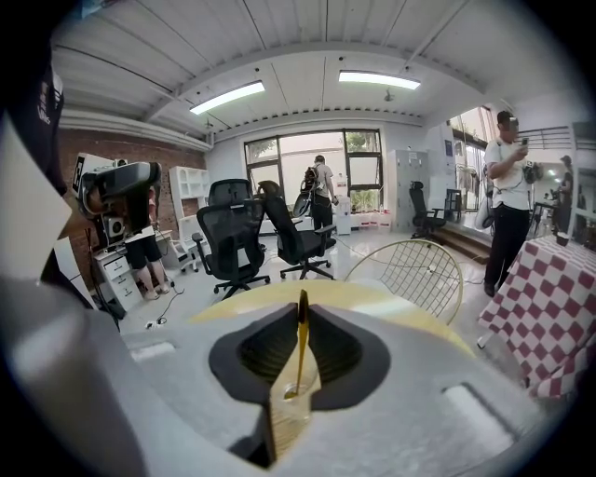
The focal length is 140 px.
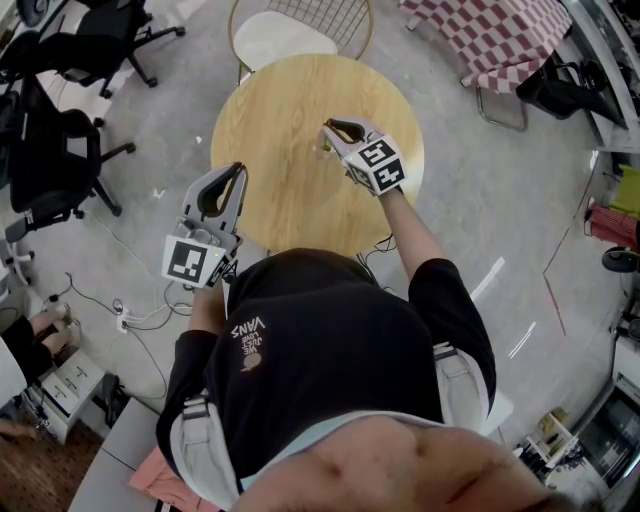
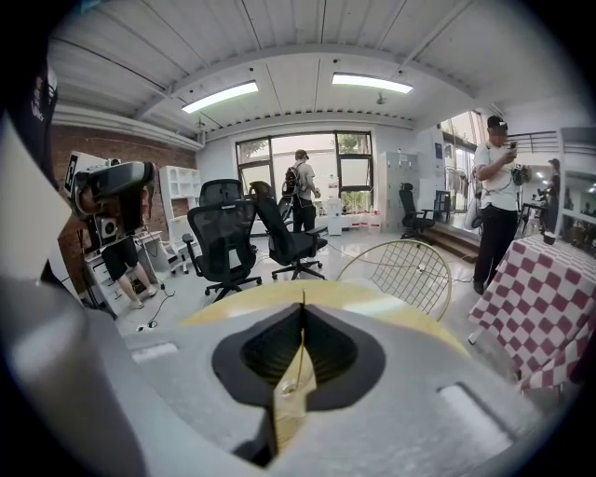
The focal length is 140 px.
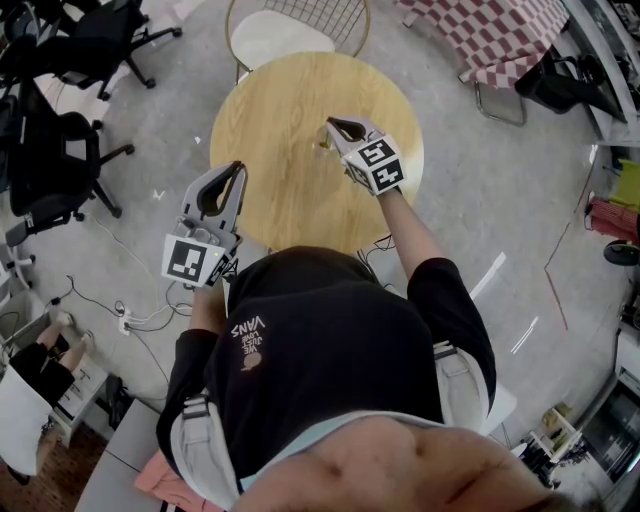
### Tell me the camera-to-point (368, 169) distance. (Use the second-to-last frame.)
11.4 feet.

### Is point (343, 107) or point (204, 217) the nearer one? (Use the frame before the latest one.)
Point (204, 217).

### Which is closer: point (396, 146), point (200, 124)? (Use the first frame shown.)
Point (200, 124).

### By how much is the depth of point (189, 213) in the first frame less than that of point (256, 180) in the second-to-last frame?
3.4 feet.

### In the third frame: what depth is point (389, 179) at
9.2 feet.

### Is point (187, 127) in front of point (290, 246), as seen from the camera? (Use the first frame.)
Nope.

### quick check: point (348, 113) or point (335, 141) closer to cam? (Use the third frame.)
Point (348, 113).

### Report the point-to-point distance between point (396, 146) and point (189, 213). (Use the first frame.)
17.5 feet.

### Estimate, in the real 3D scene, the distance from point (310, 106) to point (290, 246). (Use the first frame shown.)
10.7 feet.

